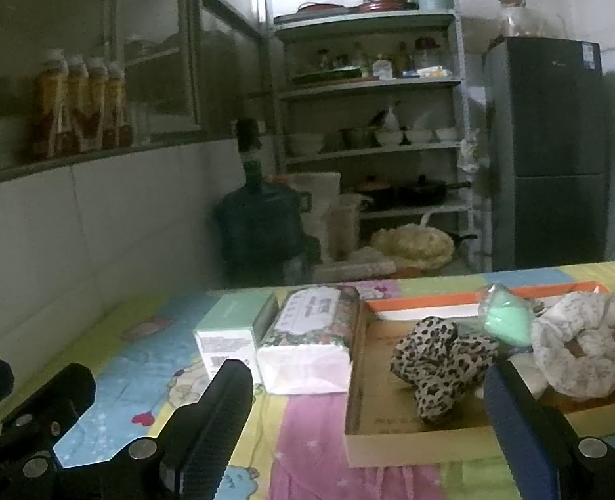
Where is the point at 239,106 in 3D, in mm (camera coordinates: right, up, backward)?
(-343, 686, -1859)

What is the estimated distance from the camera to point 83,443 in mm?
321

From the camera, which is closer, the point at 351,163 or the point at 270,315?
the point at 270,315

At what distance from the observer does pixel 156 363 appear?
18.32 inches

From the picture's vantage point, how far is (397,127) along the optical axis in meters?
2.042

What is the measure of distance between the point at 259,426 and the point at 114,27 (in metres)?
0.947

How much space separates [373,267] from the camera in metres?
1.193

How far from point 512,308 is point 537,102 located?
72.03 inches

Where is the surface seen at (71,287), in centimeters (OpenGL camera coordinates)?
(-39.0, -5.7, -57.9)

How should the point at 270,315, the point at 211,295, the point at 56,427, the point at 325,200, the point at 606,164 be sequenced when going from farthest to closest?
1. the point at 606,164
2. the point at 325,200
3. the point at 211,295
4. the point at 270,315
5. the point at 56,427

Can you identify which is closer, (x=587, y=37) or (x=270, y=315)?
(x=270, y=315)

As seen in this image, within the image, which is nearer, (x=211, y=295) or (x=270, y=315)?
(x=270, y=315)

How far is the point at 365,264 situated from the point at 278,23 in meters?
1.502

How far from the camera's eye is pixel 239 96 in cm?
186.6

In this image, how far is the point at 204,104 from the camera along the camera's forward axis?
1.414 metres

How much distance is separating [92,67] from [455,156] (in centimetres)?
207.1

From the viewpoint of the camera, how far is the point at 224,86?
5.447 ft

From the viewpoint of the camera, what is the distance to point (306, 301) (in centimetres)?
43.3

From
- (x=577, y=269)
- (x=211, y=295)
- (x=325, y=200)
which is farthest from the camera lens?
(x=325, y=200)

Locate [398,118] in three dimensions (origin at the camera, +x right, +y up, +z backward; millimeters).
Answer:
(513, 767, -2223)

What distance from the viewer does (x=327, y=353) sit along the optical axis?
1.135 feet

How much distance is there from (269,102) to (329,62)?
458 millimetres

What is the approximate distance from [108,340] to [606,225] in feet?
7.846
